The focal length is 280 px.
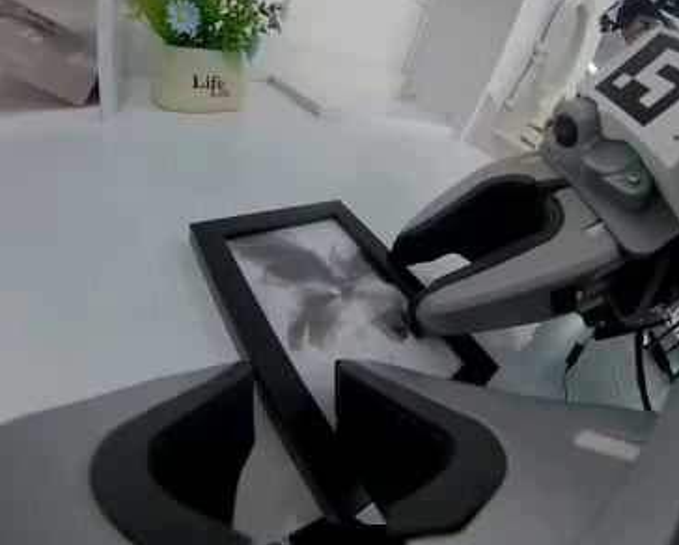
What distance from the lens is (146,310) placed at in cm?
12.1

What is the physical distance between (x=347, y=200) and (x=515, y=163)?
0.142 meters

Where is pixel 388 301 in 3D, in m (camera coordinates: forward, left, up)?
(0.169, -0.029, -0.017)

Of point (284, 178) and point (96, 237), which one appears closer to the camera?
point (96, 237)

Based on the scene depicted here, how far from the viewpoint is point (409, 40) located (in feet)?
2.010

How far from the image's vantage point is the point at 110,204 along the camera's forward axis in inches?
5.97

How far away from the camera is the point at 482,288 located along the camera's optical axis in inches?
4.91

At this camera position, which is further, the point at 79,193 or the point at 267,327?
the point at 79,193

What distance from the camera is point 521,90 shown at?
3.652ft

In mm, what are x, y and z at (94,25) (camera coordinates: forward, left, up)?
(233, 377, 380)

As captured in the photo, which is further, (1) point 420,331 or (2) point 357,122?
(2) point 357,122

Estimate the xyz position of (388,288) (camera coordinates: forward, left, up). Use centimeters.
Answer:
(17.6, -3.0, -1.0)

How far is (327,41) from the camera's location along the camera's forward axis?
0.508 metres

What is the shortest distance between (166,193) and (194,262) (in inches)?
2.91

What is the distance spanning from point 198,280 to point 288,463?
0.332 ft

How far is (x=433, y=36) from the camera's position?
1.910 ft

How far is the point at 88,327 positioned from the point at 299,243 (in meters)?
0.121

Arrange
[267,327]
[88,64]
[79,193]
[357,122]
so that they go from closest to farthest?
[267,327]
[79,193]
[88,64]
[357,122]

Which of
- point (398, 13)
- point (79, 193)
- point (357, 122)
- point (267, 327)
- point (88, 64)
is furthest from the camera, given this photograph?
point (398, 13)

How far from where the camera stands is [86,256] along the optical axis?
12.2cm

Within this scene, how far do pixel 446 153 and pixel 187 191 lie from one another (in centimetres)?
46.6

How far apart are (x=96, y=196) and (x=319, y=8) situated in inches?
23.56

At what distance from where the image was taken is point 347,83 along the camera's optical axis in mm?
614
